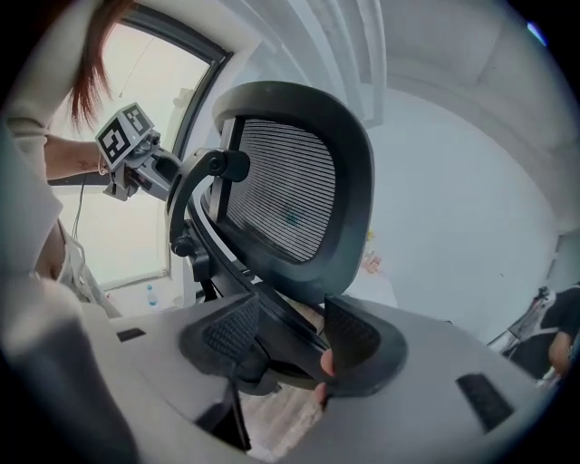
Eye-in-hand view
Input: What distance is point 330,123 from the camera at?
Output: approx. 8.2 cm
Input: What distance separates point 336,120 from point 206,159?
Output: approx. 12.6 cm
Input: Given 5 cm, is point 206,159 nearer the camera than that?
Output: nope
